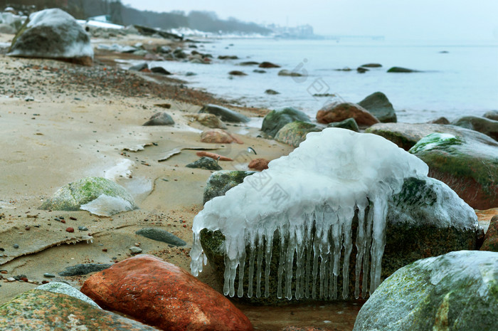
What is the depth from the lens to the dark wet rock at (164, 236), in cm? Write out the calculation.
Edge pixels: (137, 230), (186, 244)
Actual size across the view ~ 37.8 cm
Size in pixels = sqrt((186 - 137)**2 + (244 - 230)**2) = 51 px
Focal length ~ 470 px
Depth = focal length * actual size / size in pixels = 470 * 37.8 / 51 = 348.4 cm
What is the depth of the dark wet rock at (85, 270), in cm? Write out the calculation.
Edge pixels: (60, 271), (111, 265)
Actual size across the view ~ 31.6 cm
Size in pixels = sqrt((111 - 60)**2 + (271 - 265)**2) = 51 px
Depth = focal length * actual size / size in pixels = 470 * 31.6 / 51 = 291.2 cm
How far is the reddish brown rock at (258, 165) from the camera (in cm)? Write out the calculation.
Edge pixels: (247, 164), (268, 167)
Actual size across the view ~ 25.1 cm
Size in pixels = sqrt((268 - 247)**2 + (167 - 164)**2) = 21 px
Depth = focal length * actual size / size in pixels = 470 * 25.1 / 21 = 561.8 cm
